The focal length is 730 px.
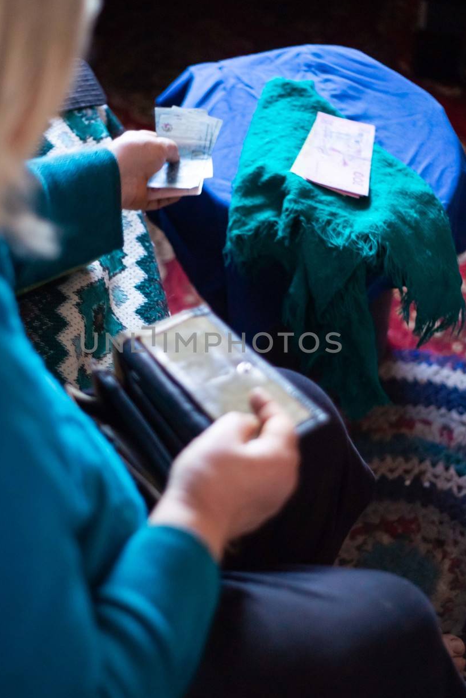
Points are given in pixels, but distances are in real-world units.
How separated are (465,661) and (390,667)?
0.53m

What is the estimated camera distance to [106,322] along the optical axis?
108cm

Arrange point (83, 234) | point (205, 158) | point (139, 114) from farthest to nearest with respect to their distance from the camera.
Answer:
point (139, 114) > point (205, 158) > point (83, 234)

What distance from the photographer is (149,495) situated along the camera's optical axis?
768 mm

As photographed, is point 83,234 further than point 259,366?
Yes

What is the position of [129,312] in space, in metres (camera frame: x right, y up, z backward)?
(-0.16, 0.06, -1.12)

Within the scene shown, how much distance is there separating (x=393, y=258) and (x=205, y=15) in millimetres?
1727

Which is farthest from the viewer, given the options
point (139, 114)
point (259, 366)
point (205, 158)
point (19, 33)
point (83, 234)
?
point (139, 114)

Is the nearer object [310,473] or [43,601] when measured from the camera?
[43,601]

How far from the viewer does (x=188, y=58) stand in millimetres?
2284

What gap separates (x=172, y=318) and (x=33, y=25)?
41cm

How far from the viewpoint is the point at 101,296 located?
1073 millimetres

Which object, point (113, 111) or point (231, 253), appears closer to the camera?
point (231, 253)

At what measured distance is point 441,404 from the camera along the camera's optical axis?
1.47 m

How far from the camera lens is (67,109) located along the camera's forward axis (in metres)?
1.30

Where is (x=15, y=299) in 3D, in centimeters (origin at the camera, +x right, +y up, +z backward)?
(-31, 7, -103)

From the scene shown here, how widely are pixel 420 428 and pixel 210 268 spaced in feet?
1.69

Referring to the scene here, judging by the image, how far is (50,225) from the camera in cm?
92

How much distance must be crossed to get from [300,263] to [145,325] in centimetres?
25

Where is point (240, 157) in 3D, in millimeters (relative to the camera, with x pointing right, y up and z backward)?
(12, 319, -1219)

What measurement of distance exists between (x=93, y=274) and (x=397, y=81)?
709mm

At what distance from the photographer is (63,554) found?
0.50m

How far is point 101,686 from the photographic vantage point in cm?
53
